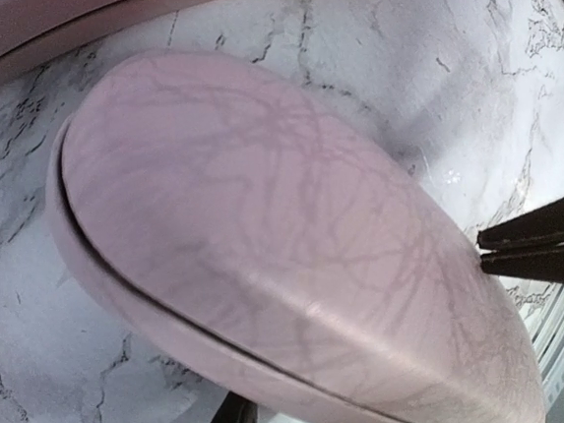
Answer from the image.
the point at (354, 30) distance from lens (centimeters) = 9.6
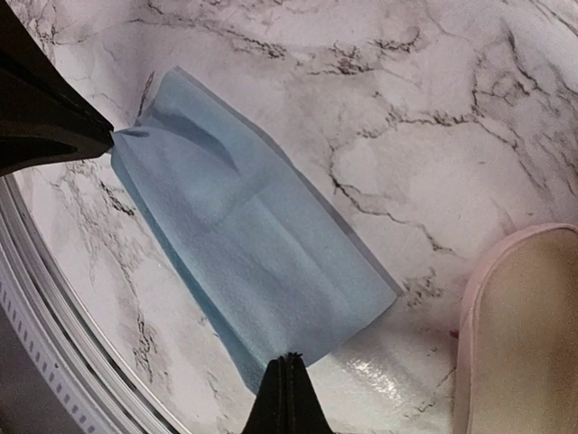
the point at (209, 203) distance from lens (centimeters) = 11.9
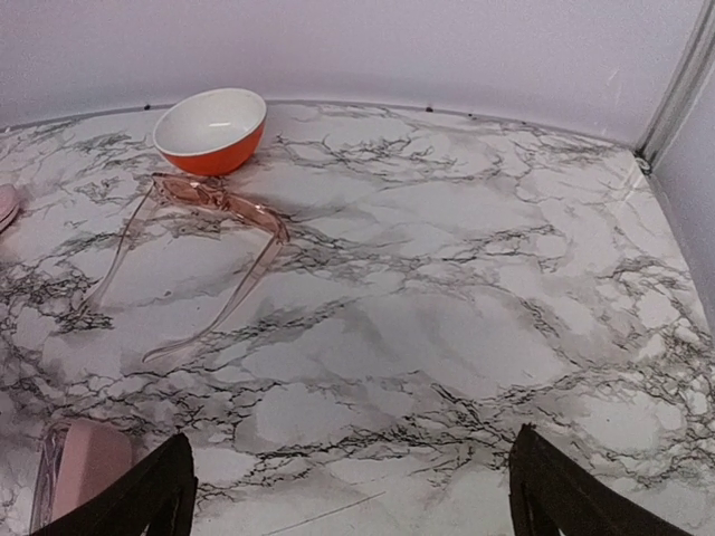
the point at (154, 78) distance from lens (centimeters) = 46.2
